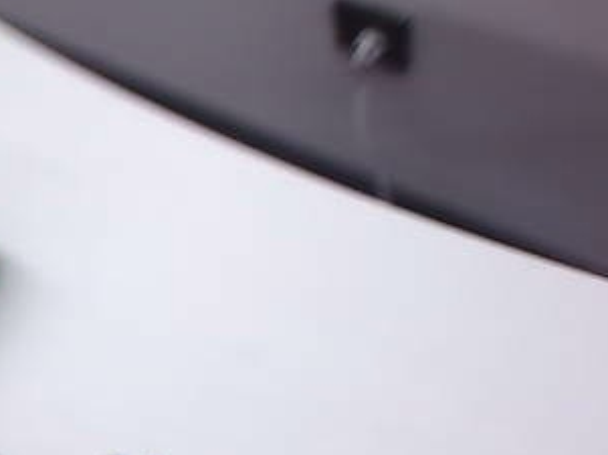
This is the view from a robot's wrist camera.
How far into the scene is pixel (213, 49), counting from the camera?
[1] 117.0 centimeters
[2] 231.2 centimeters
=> 1
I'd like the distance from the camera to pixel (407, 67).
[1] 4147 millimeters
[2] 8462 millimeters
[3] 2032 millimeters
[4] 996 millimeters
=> 4
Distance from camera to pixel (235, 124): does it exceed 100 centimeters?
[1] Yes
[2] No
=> 1
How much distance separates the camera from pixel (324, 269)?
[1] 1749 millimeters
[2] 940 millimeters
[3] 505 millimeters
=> 3
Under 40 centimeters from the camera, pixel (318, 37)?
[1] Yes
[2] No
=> 2
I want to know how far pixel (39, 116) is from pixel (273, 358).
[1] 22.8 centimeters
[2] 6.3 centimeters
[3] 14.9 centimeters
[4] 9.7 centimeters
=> 1
